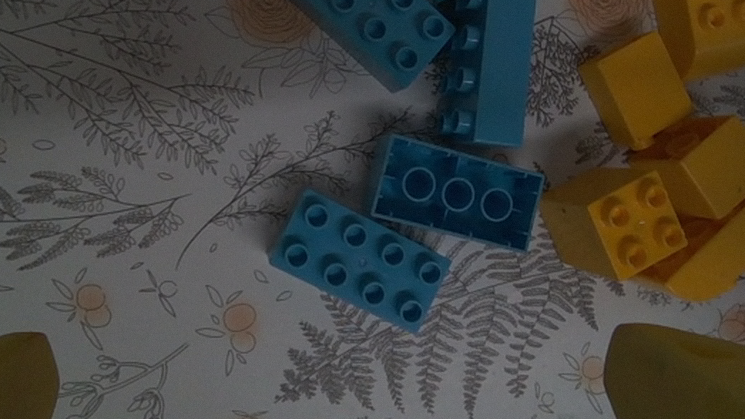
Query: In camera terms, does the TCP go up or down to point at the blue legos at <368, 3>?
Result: up
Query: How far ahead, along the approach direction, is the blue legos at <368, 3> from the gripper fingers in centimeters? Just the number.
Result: 14.4
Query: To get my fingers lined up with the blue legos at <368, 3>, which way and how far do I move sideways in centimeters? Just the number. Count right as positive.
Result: 1.6
